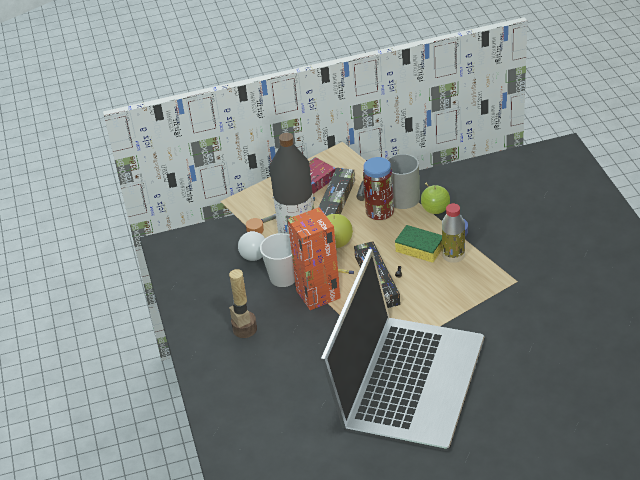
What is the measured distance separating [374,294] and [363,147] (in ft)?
3.00

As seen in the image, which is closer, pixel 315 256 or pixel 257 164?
pixel 315 256

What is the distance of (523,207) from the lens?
9.794ft

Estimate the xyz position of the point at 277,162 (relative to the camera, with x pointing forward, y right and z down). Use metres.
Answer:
(2.764, -0.092, -0.168)

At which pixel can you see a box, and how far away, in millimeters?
(314, 258), 2694 millimeters

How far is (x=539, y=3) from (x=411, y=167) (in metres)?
2.30

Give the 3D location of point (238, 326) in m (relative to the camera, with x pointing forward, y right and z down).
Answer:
(2.718, -0.173, 0.184)

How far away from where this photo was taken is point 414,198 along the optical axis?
300.4cm

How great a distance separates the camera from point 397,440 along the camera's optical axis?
248.7cm

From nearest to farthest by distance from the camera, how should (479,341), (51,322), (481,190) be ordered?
(479,341) → (481,190) → (51,322)

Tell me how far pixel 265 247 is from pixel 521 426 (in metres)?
0.70

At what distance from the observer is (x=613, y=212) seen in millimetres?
2947

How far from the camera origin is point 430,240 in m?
2.87

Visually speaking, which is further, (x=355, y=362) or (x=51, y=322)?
(x=51, y=322)

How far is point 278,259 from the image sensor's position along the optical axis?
277.3 cm

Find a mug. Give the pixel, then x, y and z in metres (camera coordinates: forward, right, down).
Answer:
(405, 180), at (2.956, 0.198, -0.138)

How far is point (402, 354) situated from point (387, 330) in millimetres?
77

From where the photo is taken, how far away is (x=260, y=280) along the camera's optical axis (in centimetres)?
286.8

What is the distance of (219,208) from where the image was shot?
347.2cm
